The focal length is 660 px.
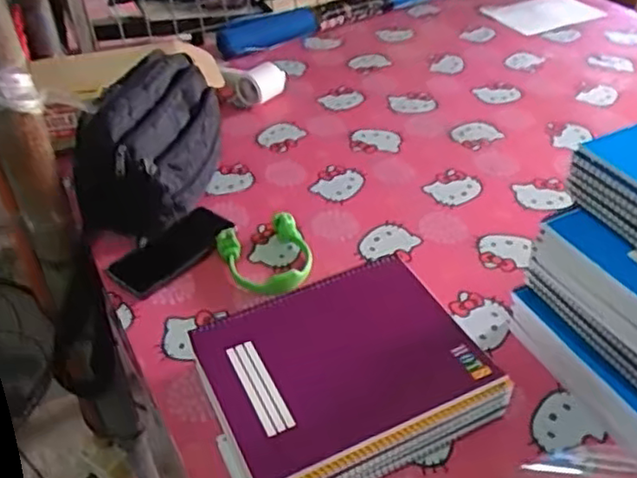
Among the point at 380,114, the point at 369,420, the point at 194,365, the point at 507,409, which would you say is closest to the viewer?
the point at 369,420

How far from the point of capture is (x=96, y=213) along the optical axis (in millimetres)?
858

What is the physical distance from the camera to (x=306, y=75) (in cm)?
122.1

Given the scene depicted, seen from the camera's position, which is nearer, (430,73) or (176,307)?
(176,307)

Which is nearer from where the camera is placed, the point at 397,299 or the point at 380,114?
the point at 397,299

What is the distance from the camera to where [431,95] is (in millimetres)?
1157

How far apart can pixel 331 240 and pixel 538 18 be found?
85.0 centimetres

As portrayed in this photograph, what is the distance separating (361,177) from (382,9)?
0.636 metres

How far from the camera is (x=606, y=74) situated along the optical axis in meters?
1.204

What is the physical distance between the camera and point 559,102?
1132 mm

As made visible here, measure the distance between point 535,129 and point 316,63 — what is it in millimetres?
456

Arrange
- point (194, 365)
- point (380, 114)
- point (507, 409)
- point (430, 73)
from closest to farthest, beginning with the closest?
point (507, 409) → point (194, 365) → point (380, 114) → point (430, 73)

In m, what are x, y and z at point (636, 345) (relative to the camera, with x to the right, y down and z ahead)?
(0.278, 0.093, 0.581)

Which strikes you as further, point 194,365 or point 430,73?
point 430,73

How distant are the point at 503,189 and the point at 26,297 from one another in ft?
2.281

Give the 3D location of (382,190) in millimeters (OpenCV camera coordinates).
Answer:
(91, -70, 949)

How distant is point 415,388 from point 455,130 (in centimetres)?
55.8

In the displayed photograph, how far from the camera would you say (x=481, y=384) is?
60.9cm

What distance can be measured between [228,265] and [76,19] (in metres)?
0.880

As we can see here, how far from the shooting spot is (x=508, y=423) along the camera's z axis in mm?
648

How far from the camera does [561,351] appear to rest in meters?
0.680

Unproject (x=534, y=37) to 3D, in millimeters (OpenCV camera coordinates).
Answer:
(436, -406, 1342)

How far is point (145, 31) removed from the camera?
1519 mm
